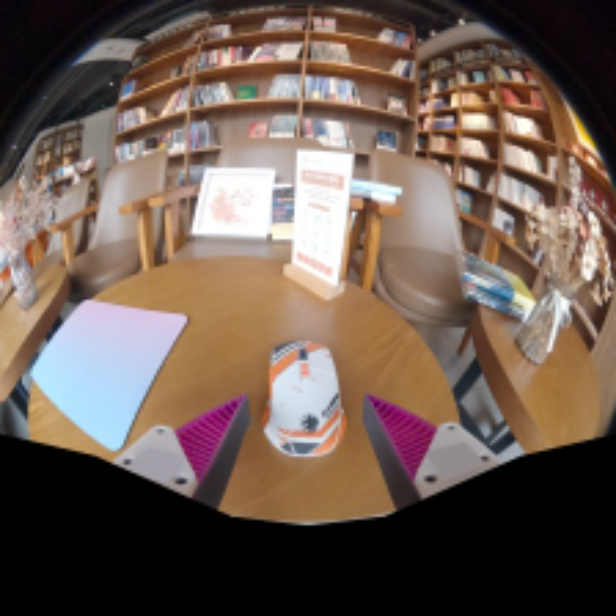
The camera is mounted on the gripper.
**Question:** A laser rangefinder at the camera fires one pulse that strikes both the white mouse and the upright sign card at 323,221. Does the reflection off the white mouse come back earlier?
**Answer:** yes

**Question:** If the white mouse were put where the upright sign card at 323,221 is and the upright sign card at 323,221 where the white mouse is, would the upright sign card at 323,221 be moving toward the camera?
**Answer:** yes

